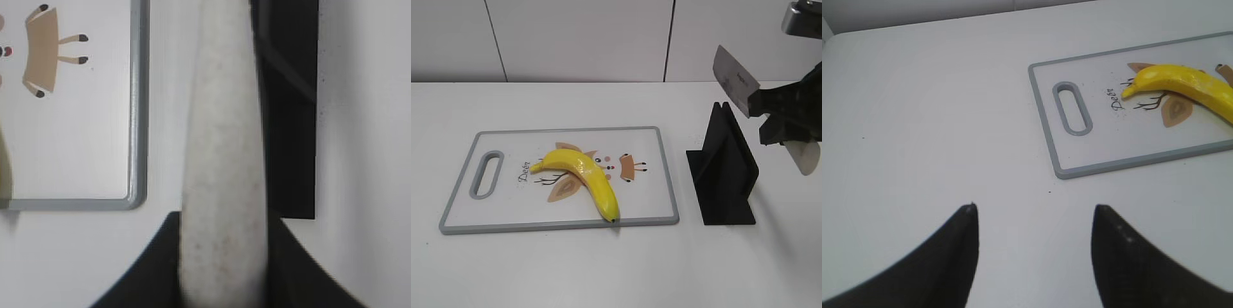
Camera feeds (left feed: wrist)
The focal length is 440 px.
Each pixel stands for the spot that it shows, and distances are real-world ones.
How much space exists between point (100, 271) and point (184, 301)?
239 millimetres

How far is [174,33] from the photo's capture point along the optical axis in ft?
1.025

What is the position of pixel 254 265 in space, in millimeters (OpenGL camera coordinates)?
(10, -23, -91)

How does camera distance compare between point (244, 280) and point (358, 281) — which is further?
point (358, 281)

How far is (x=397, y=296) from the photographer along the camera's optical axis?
0.901 feet

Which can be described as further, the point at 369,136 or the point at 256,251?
the point at 369,136

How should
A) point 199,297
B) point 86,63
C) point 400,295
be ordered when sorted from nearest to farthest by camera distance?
1. point 199,297
2. point 400,295
3. point 86,63

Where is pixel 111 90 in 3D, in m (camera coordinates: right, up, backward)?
(-0.065, 0.044, -0.313)

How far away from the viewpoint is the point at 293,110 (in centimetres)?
28.9

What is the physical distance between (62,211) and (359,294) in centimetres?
20.8

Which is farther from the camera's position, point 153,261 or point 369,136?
point 369,136

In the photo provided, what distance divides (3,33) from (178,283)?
11.79 inches

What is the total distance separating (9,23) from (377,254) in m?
0.299

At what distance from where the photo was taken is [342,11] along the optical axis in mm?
290

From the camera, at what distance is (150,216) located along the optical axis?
1.011 feet

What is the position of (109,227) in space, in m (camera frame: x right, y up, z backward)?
(-0.066, -0.051, -0.313)

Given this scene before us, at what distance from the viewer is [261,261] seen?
0.306 ft

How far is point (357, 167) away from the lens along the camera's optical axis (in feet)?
0.929

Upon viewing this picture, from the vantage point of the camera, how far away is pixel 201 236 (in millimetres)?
90

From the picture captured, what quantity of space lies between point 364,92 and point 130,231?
0.600 ft

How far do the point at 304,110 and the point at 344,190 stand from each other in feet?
0.190

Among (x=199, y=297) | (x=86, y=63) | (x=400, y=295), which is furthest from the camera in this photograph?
(x=86, y=63)

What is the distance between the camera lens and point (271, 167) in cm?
28.9
